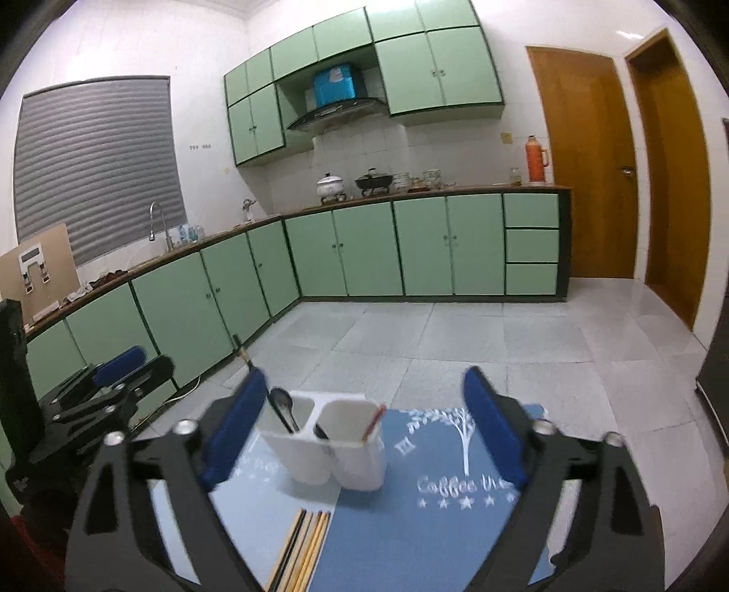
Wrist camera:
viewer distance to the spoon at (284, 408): 0.3 meters
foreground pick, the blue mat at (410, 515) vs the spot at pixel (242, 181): the blue mat at (410, 515)
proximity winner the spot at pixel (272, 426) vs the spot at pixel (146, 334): the spot at pixel (272, 426)
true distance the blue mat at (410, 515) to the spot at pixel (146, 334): 1.5 meters
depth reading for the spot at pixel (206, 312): 1.5 meters
